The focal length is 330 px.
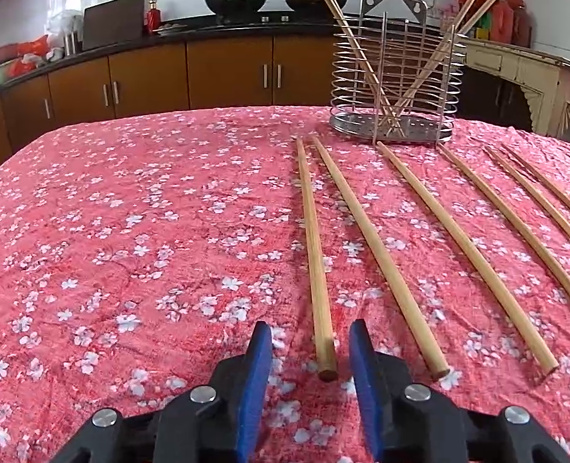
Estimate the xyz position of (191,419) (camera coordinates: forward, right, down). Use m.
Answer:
(0.065, -0.022, 0.042)

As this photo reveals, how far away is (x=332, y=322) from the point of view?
5.36 inches

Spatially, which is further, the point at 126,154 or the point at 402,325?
the point at 126,154

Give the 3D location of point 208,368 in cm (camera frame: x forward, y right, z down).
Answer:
(11.7, -3.0, 5.1)

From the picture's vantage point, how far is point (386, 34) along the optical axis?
29.1 cm

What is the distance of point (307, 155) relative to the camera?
0.960 ft

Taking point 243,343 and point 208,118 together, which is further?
point 208,118

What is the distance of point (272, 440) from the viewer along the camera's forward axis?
93 millimetres

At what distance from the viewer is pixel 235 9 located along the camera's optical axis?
51.64 inches

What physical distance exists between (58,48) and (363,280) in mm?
2314

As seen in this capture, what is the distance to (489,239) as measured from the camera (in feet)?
0.610

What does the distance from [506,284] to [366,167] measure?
157 millimetres

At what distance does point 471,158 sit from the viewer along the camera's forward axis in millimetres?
311

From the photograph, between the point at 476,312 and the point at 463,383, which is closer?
the point at 463,383

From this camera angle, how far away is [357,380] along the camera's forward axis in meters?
0.096

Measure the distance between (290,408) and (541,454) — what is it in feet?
0.269

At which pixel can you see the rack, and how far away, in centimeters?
(396, 86), 31.6 centimeters

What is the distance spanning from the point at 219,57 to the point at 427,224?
1345 millimetres
